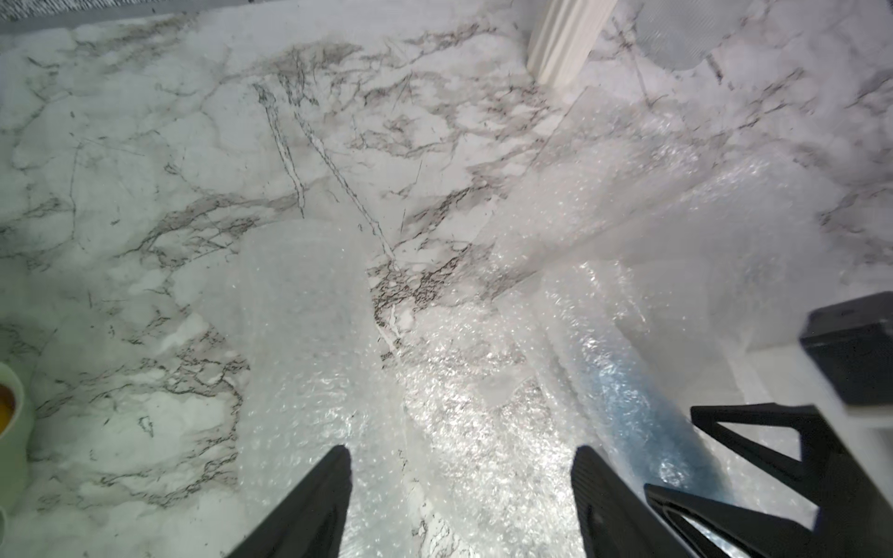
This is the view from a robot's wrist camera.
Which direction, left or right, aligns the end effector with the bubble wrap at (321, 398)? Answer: Left, that's it.
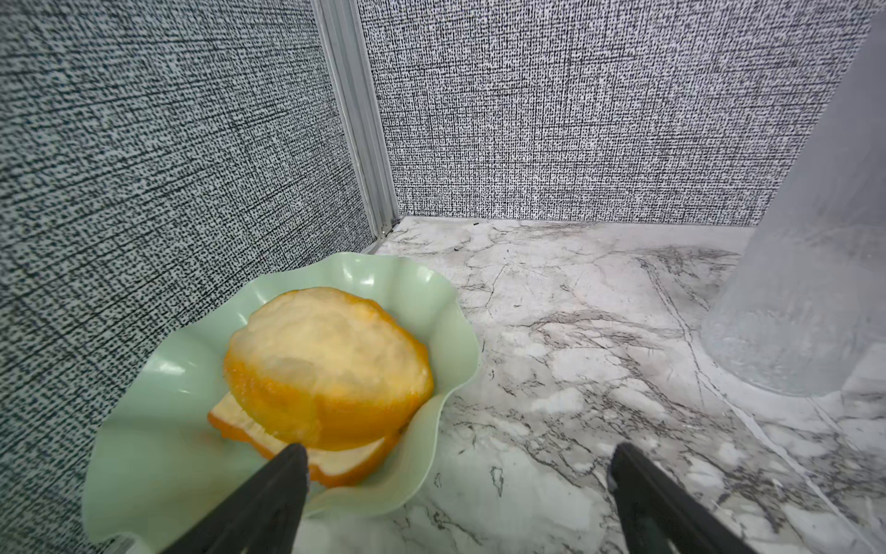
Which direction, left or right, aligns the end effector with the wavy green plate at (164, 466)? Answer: Left, that's it.
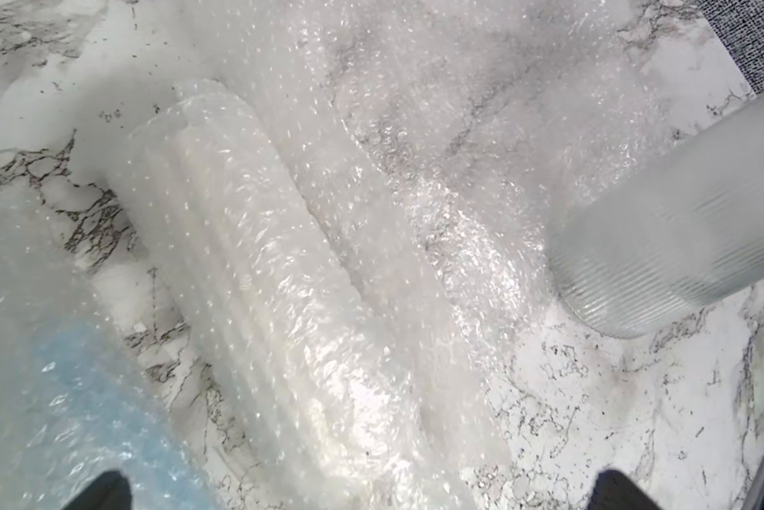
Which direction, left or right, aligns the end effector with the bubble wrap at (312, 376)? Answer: Left, that's it.
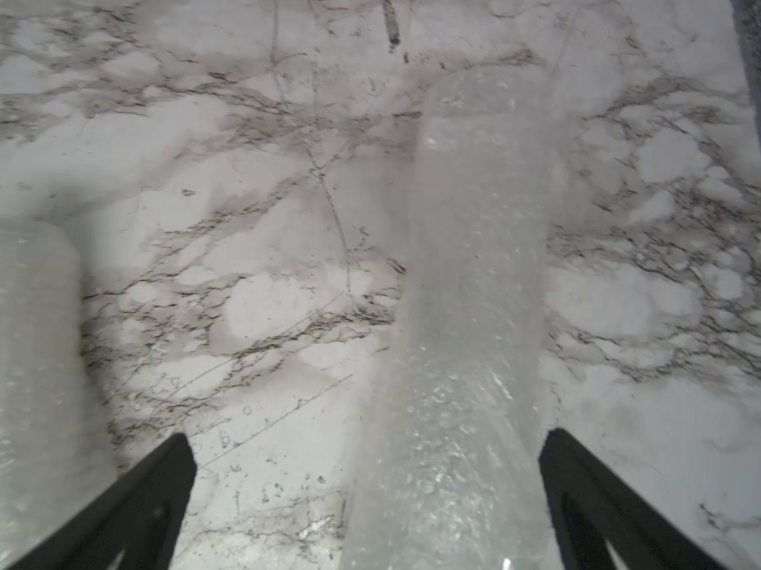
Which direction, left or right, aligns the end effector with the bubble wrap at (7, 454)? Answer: Left, that's it.
